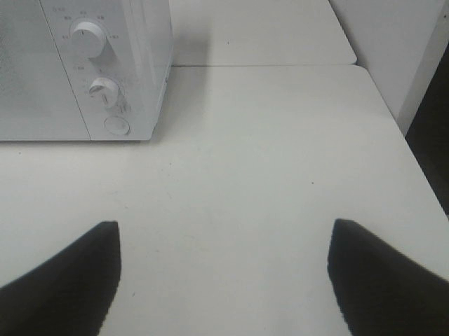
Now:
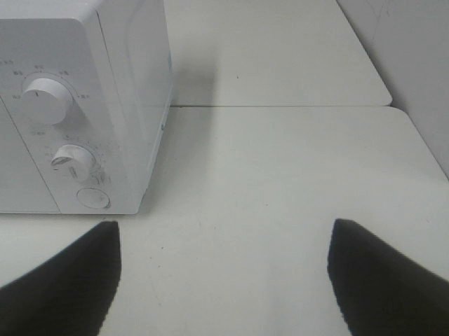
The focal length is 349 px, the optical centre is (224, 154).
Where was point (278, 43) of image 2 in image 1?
[263, 14]
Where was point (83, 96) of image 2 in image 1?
[114, 37]
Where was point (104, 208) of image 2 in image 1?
[125, 134]
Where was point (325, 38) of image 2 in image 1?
[305, 10]
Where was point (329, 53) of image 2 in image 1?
[308, 22]
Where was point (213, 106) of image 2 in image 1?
[207, 65]
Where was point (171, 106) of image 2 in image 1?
[172, 65]
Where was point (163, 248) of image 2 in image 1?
[171, 163]
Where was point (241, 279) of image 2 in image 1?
[231, 182]
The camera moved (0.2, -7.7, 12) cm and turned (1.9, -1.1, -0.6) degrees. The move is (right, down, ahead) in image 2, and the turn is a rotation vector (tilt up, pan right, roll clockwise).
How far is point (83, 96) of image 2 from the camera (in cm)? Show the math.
In image 1: (114, 37)
Lens distortion: small
Corrected for the turn = (114, 37) rotated by (-1.9, 1.1, 0.6) degrees = (124, 49)
Shift in y = 49 - 96 = -47 px
Pixels from centre = 49 - 154 = -105 px
Depth = (focal length · move down - pixels from centre · move ahead) / shift = (349 · (-7.7) - (-105) · 12) / (-47) = (-2687.3 - (-1260)) / (-47) = -1427.3 / (-47) = 30.4 cm
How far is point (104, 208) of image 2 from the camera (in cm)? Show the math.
In image 1: (125, 134)
Lens distortion: small
Corrected for the turn = (125, 134) rotated by (-1.9, 1.1, 0.6) degrees = (132, 145)
Shift in y = 145 - 208 = -63 px
Pixels from centre = 145 - 154 = -9 px
Depth = (focal length · move down - pixels from centre · move ahead) / shift = (349 · (-7.7) - (-9) · 12) / (-63) = (-2687.3 - (-108)) / (-63) = -2579.3 / (-63) = 40.9 cm
